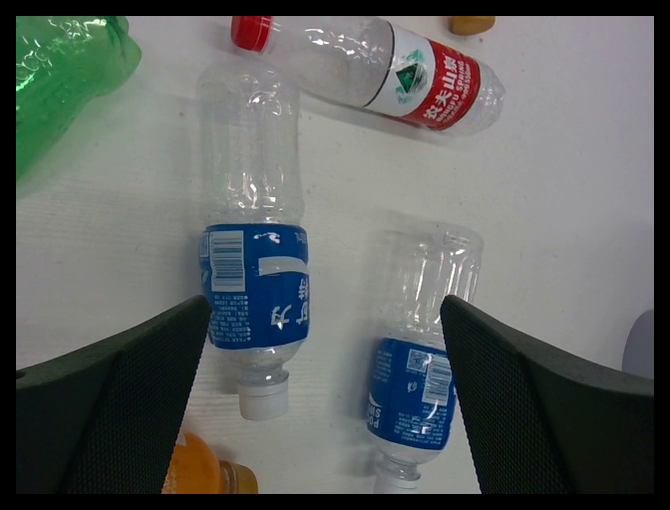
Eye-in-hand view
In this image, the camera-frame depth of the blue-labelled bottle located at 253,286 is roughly 21cm.
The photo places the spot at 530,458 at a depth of 8cm.
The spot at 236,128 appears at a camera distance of 27cm.
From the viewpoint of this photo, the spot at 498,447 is 10cm away.
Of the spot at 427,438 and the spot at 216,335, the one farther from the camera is the spot at 427,438.
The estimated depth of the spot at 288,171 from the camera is 28cm.
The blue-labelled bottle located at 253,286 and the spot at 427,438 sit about 17cm from each other.
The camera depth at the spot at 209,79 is 26cm.
